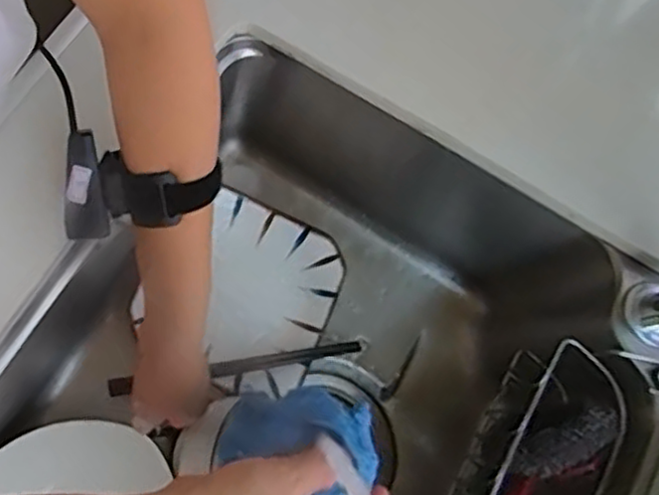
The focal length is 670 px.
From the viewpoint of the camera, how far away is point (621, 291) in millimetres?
587

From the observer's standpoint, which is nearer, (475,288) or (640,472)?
(640,472)

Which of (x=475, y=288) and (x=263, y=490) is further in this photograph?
(x=475, y=288)

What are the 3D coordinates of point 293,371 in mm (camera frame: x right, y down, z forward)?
(-39, 118, 692)

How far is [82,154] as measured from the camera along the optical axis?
407mm

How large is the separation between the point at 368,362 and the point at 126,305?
257 mm

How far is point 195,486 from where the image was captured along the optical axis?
37.8 centimetres

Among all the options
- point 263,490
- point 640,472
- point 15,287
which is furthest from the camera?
point 640,472

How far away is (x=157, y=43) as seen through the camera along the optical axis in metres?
0.345

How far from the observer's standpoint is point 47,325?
64.9 cm

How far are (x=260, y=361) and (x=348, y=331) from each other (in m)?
0.114

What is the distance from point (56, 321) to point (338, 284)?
287mm

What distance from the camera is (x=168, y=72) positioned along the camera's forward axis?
356mm

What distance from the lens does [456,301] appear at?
0.757 meters

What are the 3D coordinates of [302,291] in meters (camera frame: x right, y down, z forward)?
(-0.031, 0.043, 0.709)

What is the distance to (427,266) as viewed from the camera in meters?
0.757

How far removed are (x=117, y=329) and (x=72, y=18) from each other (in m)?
0.341

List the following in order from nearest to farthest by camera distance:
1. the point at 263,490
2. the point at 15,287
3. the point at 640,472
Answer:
the point at 263,490 < the point at 15,287 < the point at 640,472

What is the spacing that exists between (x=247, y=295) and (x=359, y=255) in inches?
5.17

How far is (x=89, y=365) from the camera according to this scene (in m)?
0.650

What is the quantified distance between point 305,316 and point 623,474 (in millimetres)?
279

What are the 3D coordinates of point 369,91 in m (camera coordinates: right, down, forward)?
(0.031, -0.127, 0.558)
